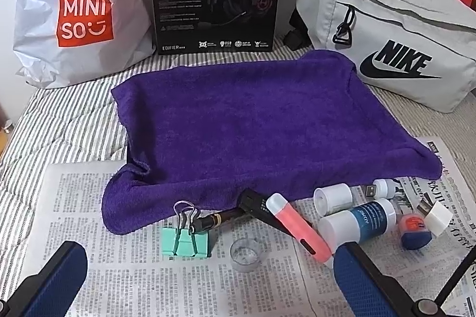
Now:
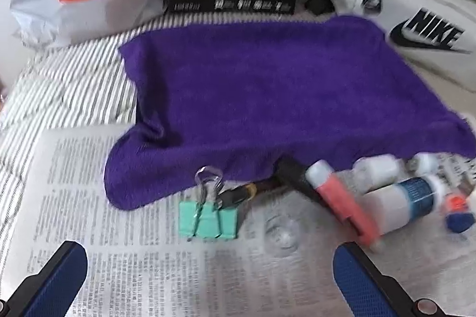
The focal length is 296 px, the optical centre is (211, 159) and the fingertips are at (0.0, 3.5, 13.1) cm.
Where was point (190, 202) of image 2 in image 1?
[171, 228]
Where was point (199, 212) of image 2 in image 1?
[178, 236]
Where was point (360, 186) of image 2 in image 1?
[319, 211]
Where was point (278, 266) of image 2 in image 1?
[243, 279]
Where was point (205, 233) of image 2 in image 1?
[183, 252]
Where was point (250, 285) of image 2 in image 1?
[220, 295]
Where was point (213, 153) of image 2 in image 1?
[191, 187]
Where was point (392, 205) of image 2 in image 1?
[343, 228]
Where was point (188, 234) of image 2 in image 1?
[170, 254]
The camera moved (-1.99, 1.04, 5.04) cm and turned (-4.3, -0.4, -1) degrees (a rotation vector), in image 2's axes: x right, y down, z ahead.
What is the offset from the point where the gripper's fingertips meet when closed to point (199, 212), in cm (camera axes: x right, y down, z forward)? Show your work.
Match in image 1: (178, 236)
Lens distortion: small
Without the rotation = (178, 236) rotated by (4.3, 0.4, 1) degrees = (179, 212)
Shift in x = 179 - 199 = -20 px
Pixels from centre = 179 - 211 = -32 px
Depth = (focal length * move right - pixels from centre * move ahead) / shift = (296 * (-1.99) - (-32) * 5.04) / (-20) = (-589.04 - (-161.28)) / (-20) = -427.76 / (-20) = 21.4 cm
Right of the camera = (x - centre x) * depth / focal length = (199 - 211) * 21.4 / 296 = -0.9 cm
Down from the camera = (y - centre y) * depth / focal length = (212 - 159) * 21.4 / 296 = 3.8 cm
From the fingertips = (right, down, depth) - fingertips = (-0.9, 3.8, 21.4) - (0.0, 3.5, 13.1) = (-0.9, 0.3, 8.3) cm
If I closed now, would that point be between the fingertips? no
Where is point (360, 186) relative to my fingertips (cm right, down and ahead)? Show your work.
Match in image 1: (319, 211)
Lens distortion: too large to triangulate
Depth ≈ 23.5 cm
Right of the camera ≈ 13.1 cm
Down from the camera ≈ 2.3 cm
From the fingertips = (right, down, depth) - fingertips = (13.1, 2.3, 23.5) - (0.0, 3.5, 13.1) = (13.1, -1.2, 10.4) cm
If I closed now, would that point be between the fingertips? no
